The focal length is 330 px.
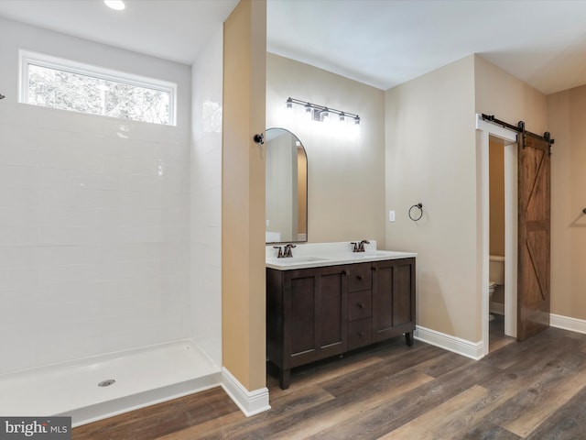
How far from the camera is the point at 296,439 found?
1.78 metres

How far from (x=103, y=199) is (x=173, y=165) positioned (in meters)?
0.64

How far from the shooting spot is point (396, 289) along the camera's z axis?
3.00m

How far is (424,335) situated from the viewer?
3291 mm

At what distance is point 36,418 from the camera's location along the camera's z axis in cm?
188

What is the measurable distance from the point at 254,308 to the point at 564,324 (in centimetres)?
372

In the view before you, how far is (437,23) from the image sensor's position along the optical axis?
2.50 metres

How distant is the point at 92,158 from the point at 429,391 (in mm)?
3077

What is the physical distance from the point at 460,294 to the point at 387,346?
2.70 feet

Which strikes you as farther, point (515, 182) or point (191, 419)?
point (515, 182)

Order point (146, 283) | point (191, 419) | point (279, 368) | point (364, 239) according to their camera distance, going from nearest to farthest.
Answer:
1. point (191, 419)
2. point (279, 368)
3. point (146, 283)
4. point (364, 239)

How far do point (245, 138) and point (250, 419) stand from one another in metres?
1.71

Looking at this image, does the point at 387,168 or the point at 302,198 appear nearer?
the point at 302,198

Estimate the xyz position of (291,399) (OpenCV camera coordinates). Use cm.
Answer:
(-1, 120, 220)

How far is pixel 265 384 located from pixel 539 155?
3661 millimetres

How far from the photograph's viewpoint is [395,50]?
291 cm

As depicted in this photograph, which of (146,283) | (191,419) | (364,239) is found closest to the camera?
(191,419)

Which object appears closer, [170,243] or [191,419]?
[191,419]

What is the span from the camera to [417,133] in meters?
3.40

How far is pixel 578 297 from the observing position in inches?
142

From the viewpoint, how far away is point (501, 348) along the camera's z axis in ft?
10.2

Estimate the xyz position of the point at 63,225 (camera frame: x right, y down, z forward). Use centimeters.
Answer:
(-175, 4, 251)

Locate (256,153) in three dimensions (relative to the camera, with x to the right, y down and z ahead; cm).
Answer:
(-23, -42, 207)
